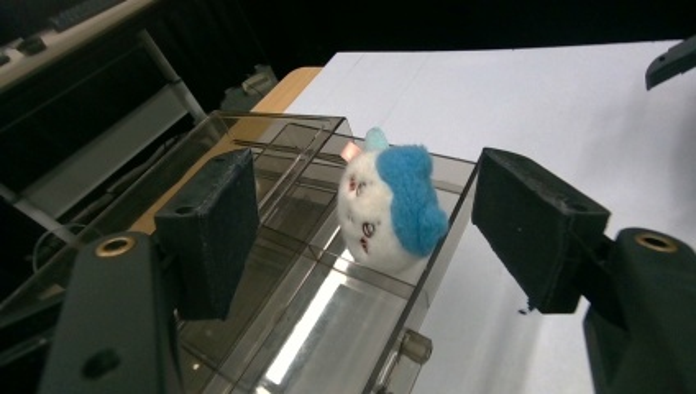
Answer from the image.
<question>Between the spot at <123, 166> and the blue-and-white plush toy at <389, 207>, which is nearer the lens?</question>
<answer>blue-and-white plush toy at <389, 207></answer>
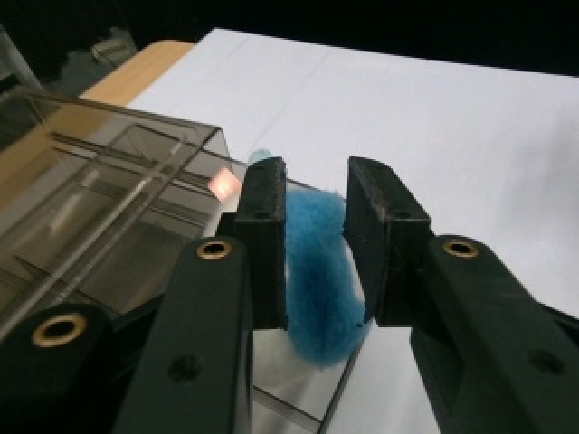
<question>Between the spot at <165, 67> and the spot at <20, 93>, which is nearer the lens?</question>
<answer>spot at <20, 93></answer>
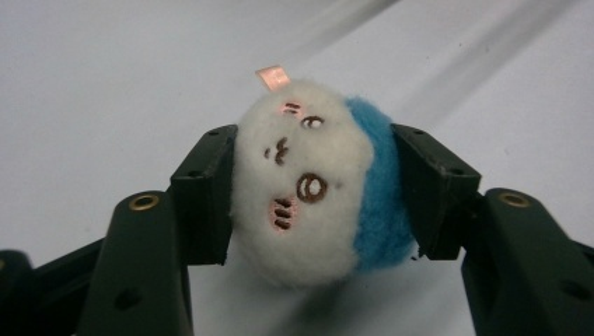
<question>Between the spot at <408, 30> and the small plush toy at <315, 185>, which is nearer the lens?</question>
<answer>small plush toy at <315, 185></answer>
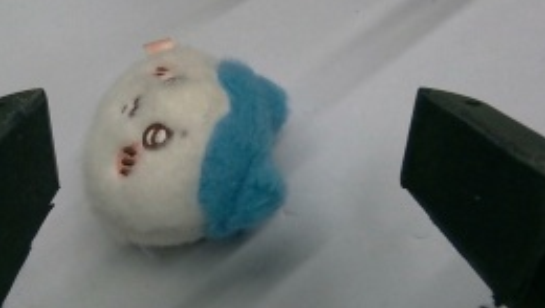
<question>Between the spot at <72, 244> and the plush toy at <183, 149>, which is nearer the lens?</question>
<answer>plush toy at <183, 149></answer>
